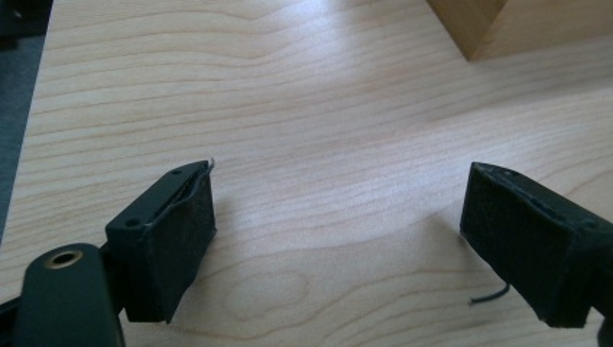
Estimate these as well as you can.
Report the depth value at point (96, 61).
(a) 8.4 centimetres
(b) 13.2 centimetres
(b) 13.2 centimetres
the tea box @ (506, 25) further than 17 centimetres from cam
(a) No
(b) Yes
(a) No
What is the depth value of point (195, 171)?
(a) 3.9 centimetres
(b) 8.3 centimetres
(b) 8.3 centimetres
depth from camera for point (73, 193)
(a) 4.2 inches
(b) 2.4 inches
(a) 4.2 inches
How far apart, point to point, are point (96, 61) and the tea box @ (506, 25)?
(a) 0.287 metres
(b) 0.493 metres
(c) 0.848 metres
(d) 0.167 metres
(d) 0.167 metres
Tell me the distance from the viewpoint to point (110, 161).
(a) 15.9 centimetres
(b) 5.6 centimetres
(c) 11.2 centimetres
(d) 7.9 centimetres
(c) 11.2 centimetres
